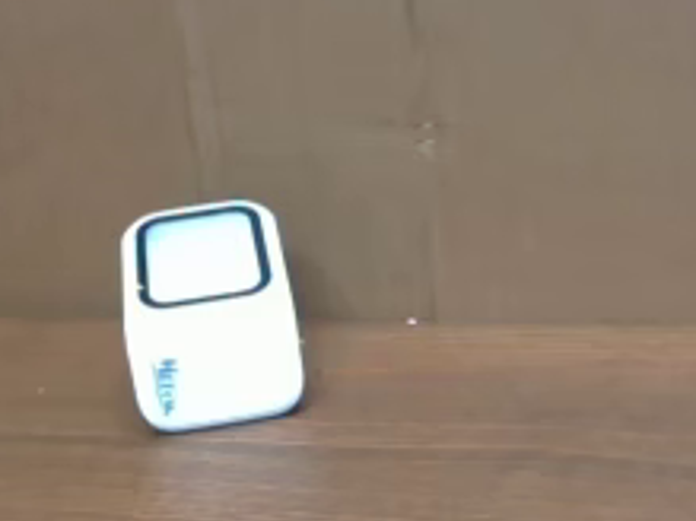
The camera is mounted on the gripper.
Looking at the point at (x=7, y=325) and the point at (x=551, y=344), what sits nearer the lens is the point at (x=551, y=344).
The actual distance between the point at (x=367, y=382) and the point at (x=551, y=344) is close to 111 mm.
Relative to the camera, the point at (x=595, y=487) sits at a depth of 454 mm.
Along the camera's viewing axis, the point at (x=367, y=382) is 578 mm out.
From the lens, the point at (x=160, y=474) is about 504 mm away.
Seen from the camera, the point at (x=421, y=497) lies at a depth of 460 mm.
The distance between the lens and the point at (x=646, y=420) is 505 mm.
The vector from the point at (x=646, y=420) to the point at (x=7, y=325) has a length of 447 mm.
